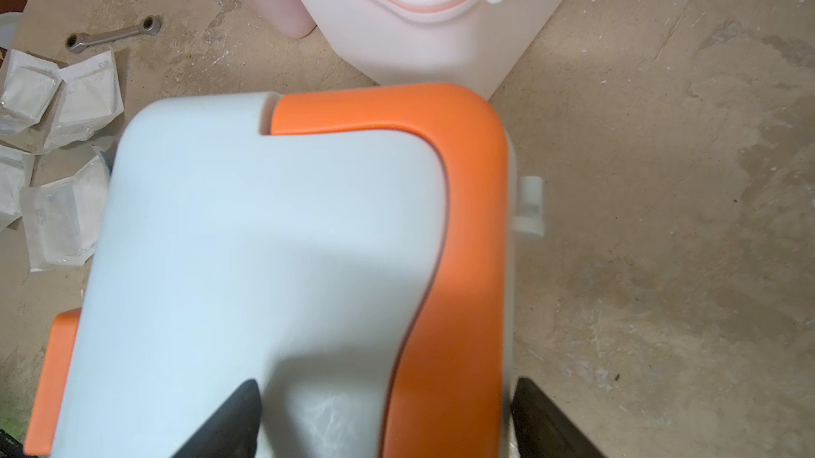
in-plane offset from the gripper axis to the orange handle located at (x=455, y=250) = right 2cm; up 4cm
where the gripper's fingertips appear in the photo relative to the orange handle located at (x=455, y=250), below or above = below
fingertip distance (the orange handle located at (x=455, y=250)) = 5cm
